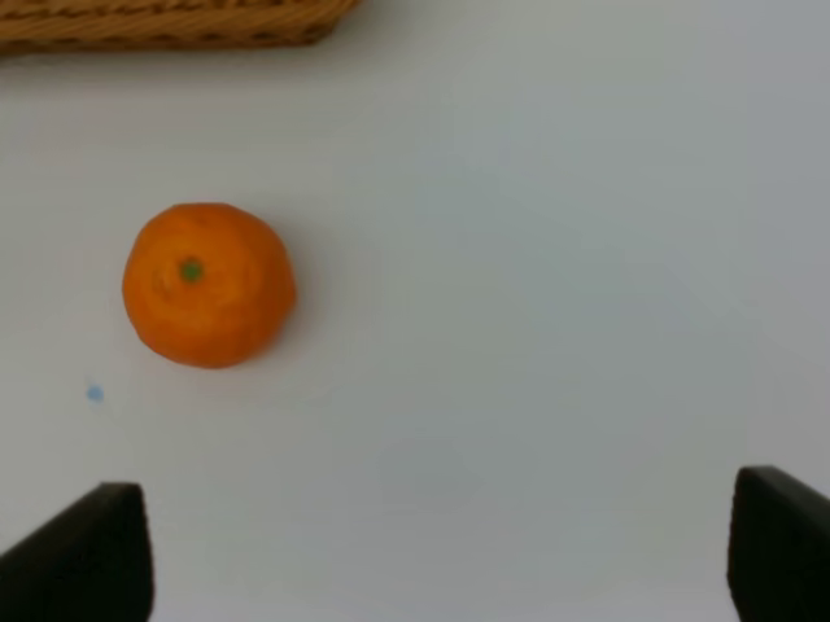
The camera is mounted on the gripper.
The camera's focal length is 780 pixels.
**Question:** Is it the orange mandarin at pixel (x=208, y=285) or the orange-tan basket at pixel (x=170, y=22) that's closer to the gripper fingers?
**Answer:** orange mandarin

